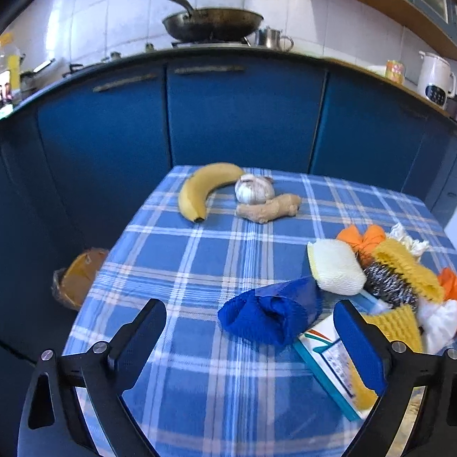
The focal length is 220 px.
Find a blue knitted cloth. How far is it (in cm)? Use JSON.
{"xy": [269, 315], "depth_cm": 15.4}
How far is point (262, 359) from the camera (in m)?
0.16
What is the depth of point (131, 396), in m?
0.12
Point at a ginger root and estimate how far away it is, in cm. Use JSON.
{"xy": [287, 204], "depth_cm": 28.0}
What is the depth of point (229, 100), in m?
0.42
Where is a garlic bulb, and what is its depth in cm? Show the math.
Location: (253, 189)
Edge pixels: (235, 189), (273, 189)
Apparent size = 273 - 235 = 38 px
Real size ≈ 5.3 cm
Distance = focal length · real size / apparent size = 220 · 5.3 / 38 = 30.7 cm
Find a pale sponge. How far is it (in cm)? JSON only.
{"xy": [337, 272], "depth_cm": 17.3}
